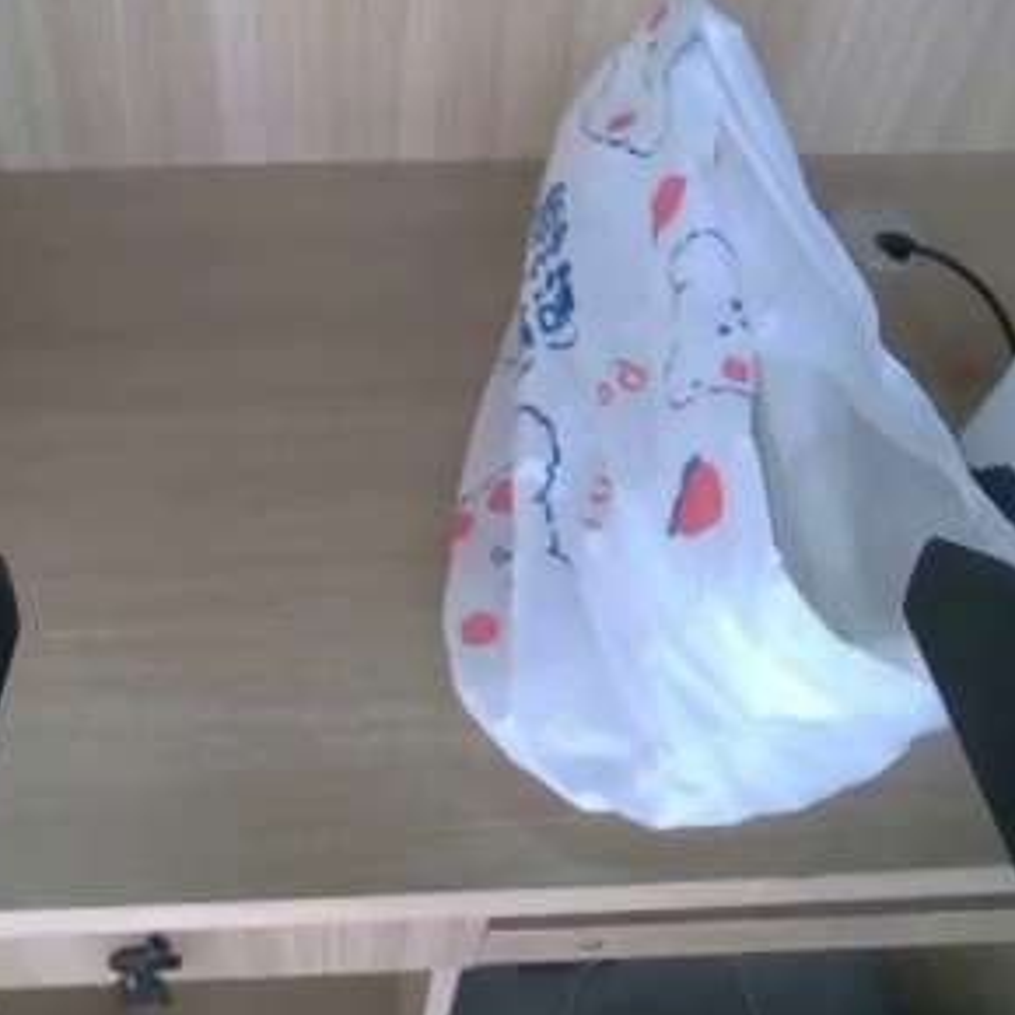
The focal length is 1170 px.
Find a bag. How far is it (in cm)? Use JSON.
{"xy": [712, 481], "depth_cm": 39.9}
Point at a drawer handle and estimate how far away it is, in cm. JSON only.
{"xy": [145, 960], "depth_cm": 49.1}
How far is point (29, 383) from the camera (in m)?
0.608
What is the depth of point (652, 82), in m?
0.502
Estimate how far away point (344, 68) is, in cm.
66.0
